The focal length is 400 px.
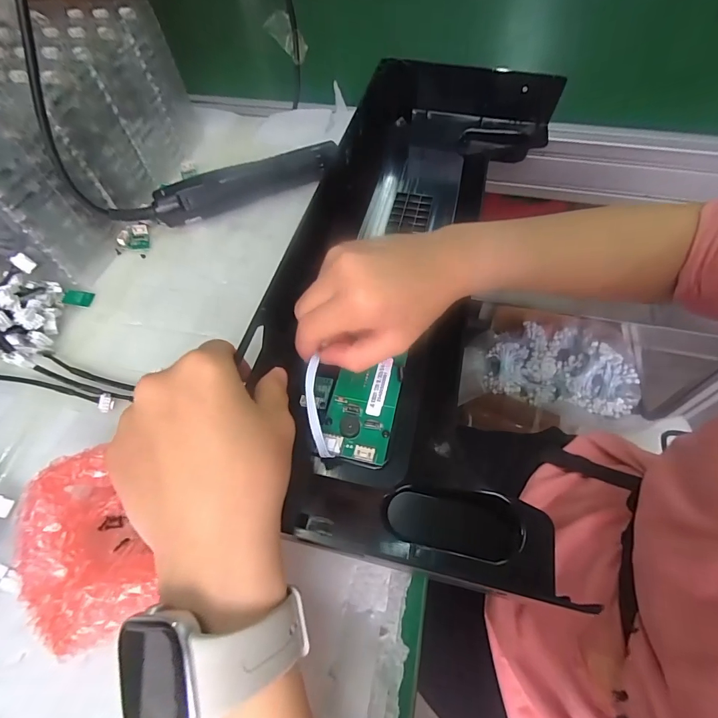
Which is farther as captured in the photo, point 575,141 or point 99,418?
point 575,141

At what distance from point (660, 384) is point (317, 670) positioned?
54.88 inches

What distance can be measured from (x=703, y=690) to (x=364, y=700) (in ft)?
0.540

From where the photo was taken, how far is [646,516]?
0.275m

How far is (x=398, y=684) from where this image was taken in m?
0.211

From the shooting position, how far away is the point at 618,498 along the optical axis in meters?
0.353

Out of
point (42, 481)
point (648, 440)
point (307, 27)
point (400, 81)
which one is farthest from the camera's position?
point (307, 27)

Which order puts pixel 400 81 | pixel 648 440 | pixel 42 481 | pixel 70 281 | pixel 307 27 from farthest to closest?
pixel 307 27 → pixel 648 440 → pixel 400 81 → pixel 70 281 → pixel 42 481

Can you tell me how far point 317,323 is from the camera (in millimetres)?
244

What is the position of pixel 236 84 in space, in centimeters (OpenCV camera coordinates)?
(-36.6, -82.3, 119.2)

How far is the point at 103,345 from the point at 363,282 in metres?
0.244

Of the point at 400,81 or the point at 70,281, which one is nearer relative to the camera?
the point at 70,281

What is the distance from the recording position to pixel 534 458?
1.416 ft

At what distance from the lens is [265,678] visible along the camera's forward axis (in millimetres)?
131

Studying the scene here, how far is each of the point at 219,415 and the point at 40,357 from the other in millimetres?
246

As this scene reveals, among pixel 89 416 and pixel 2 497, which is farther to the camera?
pixel 89 416

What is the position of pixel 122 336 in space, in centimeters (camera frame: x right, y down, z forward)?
(-20.2, -1.9, 33.8)

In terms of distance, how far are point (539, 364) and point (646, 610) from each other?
72.9 centimetres

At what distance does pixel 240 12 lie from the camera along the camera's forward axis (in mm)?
1050

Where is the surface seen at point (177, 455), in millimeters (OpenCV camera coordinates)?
(-74, 39, 161)

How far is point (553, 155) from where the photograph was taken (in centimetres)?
49.9

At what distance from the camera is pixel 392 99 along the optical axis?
0.463 metres

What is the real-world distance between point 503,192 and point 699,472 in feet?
1.421
